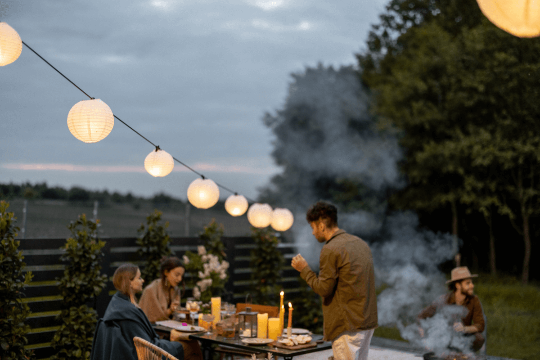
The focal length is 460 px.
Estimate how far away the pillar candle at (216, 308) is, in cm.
457.0
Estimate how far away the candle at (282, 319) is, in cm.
396.3
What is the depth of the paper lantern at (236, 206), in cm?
590.6
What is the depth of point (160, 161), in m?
4.332
